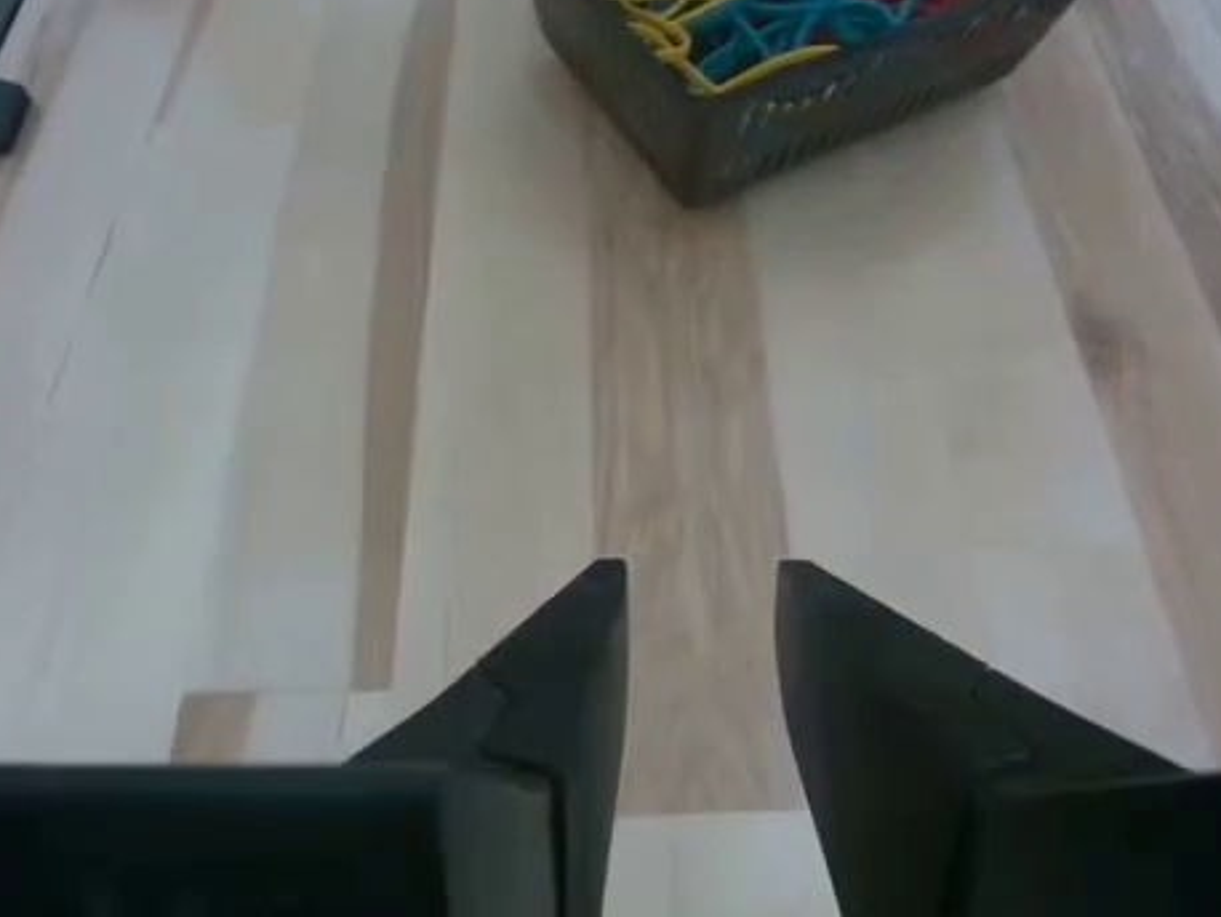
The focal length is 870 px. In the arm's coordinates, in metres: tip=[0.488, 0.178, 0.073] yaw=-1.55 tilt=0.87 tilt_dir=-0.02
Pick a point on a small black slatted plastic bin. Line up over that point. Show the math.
Small black slatted plastic bin: at (729, 139)
Going straight down, the gripper lands at: (653, 726)
Offset right in the image ≈ 0.019 m
Offset up in the image ≈ 0.143 m
Image right, in the arm's axes = (cos(yaw), sin(yaw)) = (cos(-1.55), sin(-1.55)) = (0.021, -1.000)
Image up, in the arm's axes = (-sin(yaw), cos(yaw)) = (1.000, 0.021)
Move = offset right × image right + offset up × image up = 0.019 × (0.021, -1.000) + 0.143 × (1.000, 0.021) = (0.143, -0.016) m
Target = tip + move = (0.488, 0.178) + (0.143, -0.016) = (0.631, 0.162) m
Length of the move = √(0.143² + (-0.016)²) = 0.144 m
Lined up before moving (within 0.02 m)? 0.144 ≥ 0.02, so no
